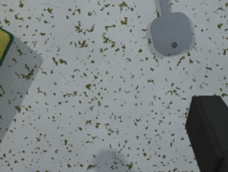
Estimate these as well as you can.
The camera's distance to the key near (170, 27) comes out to 17 centimetres.
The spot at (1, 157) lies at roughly 19 centimetres from the camera.
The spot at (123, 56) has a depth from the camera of 18 centimetres.
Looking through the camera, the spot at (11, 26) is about 17 centimetres away.
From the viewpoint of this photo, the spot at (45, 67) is 18 centimetres away.
